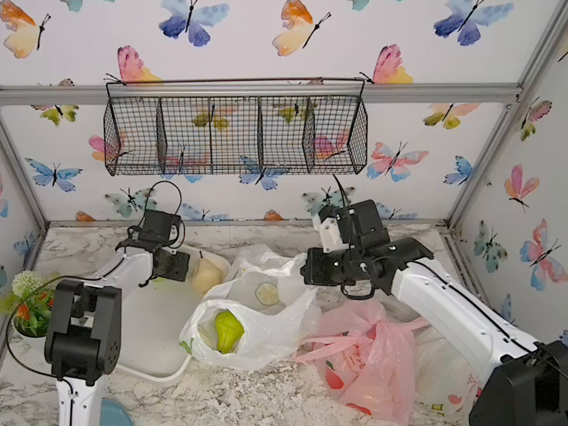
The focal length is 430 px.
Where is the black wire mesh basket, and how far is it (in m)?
(142, 130), 1.002 m
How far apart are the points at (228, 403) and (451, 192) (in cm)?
83.1
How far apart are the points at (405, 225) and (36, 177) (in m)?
1.027
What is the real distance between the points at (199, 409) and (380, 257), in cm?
50.0
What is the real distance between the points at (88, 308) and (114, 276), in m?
0.062
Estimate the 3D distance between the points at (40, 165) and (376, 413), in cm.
98.7
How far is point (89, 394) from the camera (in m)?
0.616
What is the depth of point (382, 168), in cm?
114.1
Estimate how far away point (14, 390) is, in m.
0.921
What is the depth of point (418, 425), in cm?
87.5
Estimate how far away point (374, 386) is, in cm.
82.3
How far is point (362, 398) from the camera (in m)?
0.833
